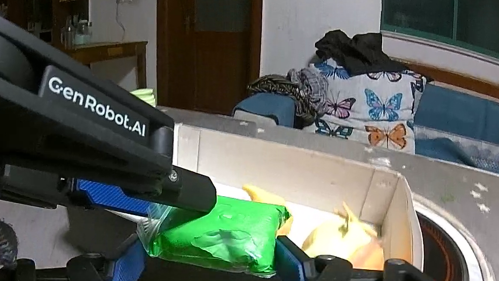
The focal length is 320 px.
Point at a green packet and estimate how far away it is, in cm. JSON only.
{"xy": [234, 237], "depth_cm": 13.4}
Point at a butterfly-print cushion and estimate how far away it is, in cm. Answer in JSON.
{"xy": [372, 109], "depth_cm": 144.3}
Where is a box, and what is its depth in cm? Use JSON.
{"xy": [315, 179], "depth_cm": 34.1}
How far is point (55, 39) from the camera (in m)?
2.84
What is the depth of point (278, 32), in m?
1.93
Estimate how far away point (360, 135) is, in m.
1.43
